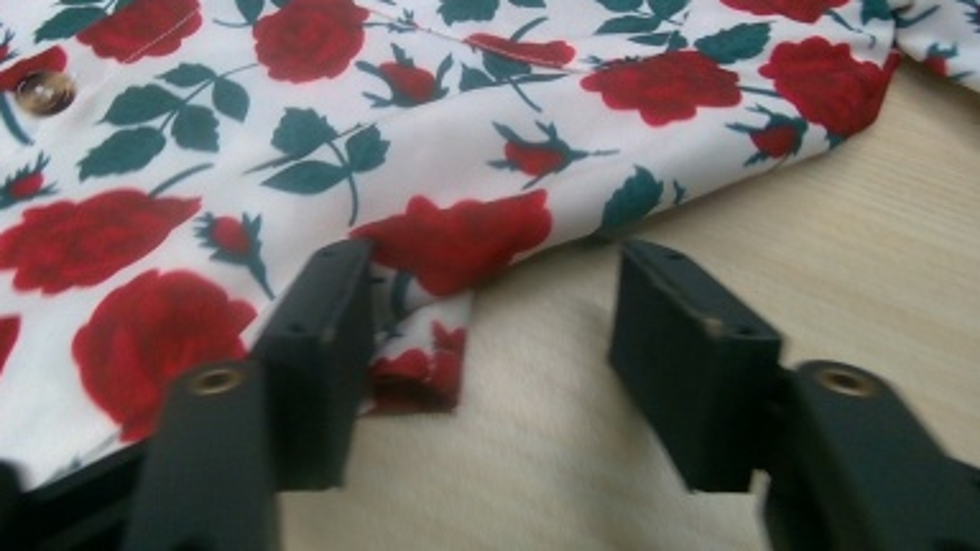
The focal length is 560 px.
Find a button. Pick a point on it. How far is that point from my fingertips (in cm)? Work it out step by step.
Where the fingertips would meet: pixel (487, 277), depth ≈ 11.2 cm
Button: pixel (44, 93), depth ≈ 14.4 cm
Forward = object depth - fingertip depth = 14.4 - 11.2 = 3.2 cm
Right of the fingertips ≈ -11.3 cm
Down from the fingertips ≈ -4.6 cm
Distance = √(forward² + right² + down²) = √(3.2² + (-11.3)² + (-4.6)²) = 12.6 cm
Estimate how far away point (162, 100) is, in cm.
14.3
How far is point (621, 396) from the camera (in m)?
0.104
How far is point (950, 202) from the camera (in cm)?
12.6
